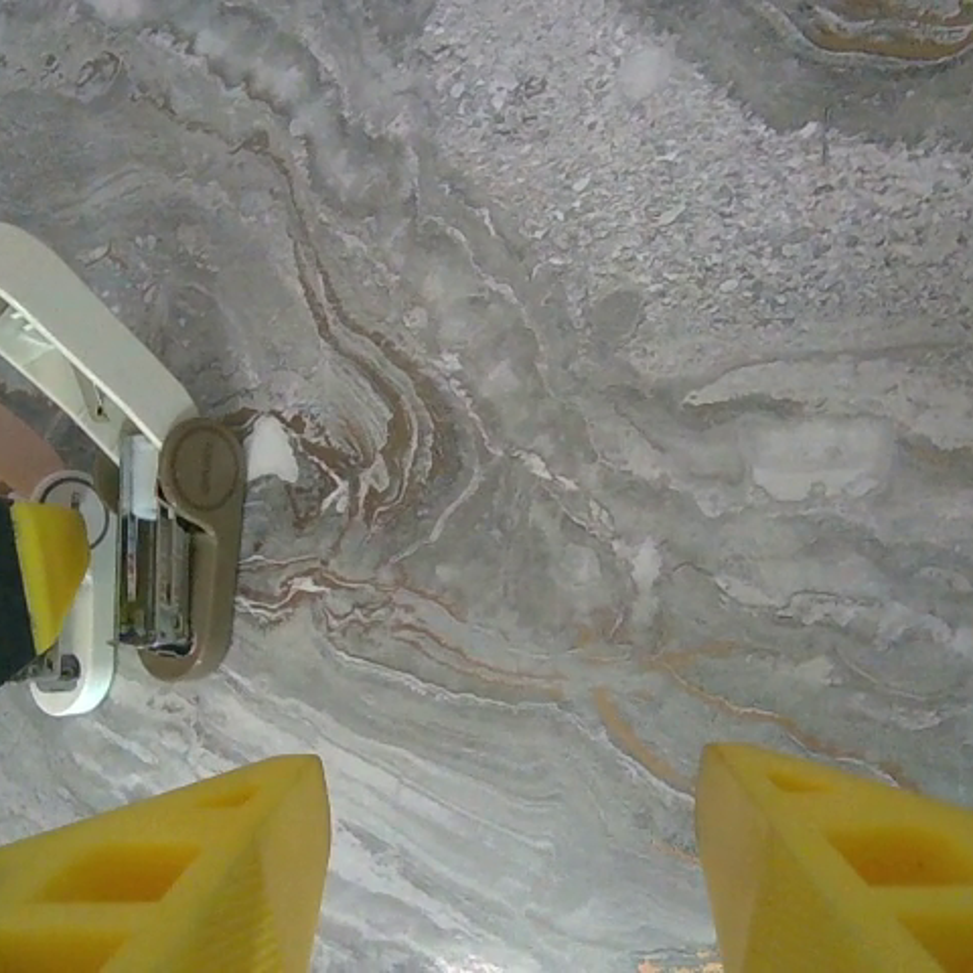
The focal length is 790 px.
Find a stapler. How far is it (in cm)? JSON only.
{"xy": [169, 481], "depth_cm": 18.6}
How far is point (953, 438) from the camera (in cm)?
13.4
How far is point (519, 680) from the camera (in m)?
0.164
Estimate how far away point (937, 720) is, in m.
0.129
